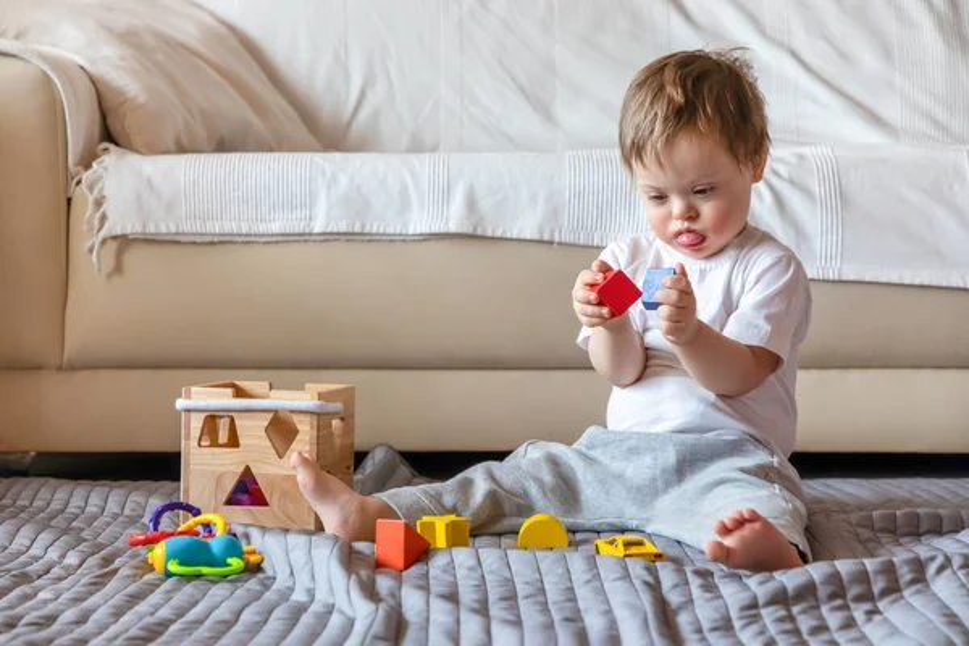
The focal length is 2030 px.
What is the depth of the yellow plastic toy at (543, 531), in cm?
181.5
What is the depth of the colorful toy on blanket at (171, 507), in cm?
186.4
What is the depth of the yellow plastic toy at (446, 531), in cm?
180.6
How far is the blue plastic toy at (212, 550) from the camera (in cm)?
174.2
